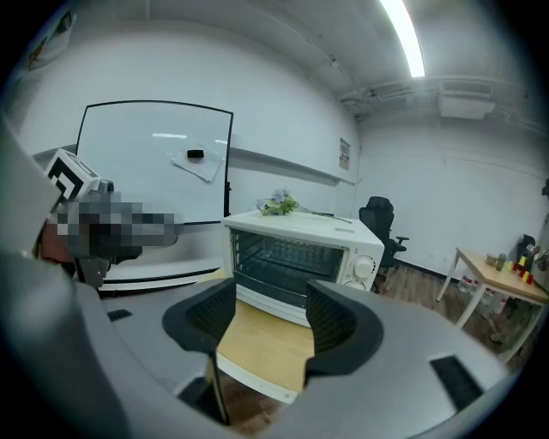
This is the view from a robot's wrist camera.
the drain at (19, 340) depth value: No drain visible
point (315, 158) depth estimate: 5.6 ft
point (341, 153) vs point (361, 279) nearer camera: Point (361, 279)
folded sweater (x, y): Not visible
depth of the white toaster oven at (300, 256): 1.8 ft
